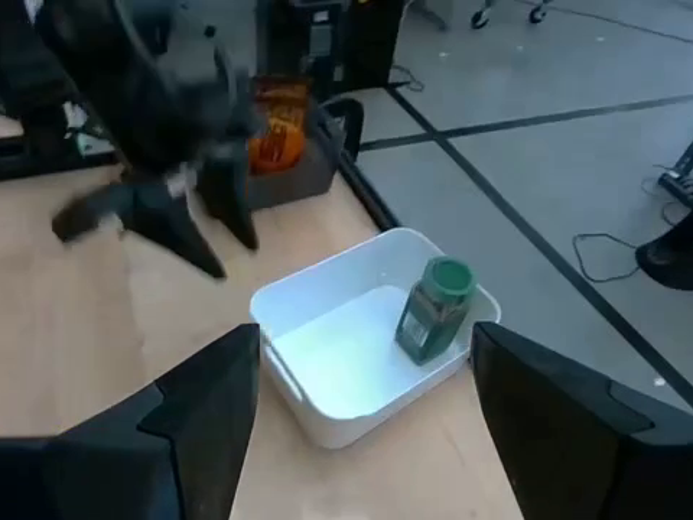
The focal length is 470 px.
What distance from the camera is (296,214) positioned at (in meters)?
0.595

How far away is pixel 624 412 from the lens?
69 millimetres

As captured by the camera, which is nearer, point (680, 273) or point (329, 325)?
point (329, 325)

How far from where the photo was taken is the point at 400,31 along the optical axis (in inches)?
129.34

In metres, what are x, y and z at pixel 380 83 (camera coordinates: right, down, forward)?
(0.185, -0.992, 2.645)

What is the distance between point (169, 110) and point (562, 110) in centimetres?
286.0

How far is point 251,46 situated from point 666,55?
2.875 meters

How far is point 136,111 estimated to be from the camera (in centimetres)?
29.4

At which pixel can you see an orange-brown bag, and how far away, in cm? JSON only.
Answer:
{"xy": [277, 122], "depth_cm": 56.6}

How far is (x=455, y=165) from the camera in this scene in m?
2.206

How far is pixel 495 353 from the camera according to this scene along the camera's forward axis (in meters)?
0.094

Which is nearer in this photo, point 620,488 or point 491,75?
point 620,488

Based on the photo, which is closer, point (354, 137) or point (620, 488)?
point (620, 488)

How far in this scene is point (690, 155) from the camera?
228.2cm

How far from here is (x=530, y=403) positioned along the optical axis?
0.272 feet

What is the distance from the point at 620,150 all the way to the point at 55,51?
272.8 centimetres

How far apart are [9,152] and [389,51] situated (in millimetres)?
2282

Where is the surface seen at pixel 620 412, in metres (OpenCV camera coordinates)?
(0.039, 0.022, 0.069)
